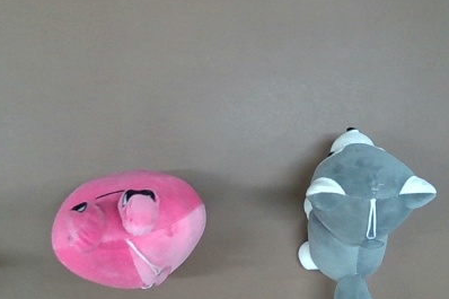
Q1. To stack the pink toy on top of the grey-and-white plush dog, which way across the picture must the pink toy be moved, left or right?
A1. right

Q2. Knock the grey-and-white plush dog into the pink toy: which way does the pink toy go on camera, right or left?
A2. left

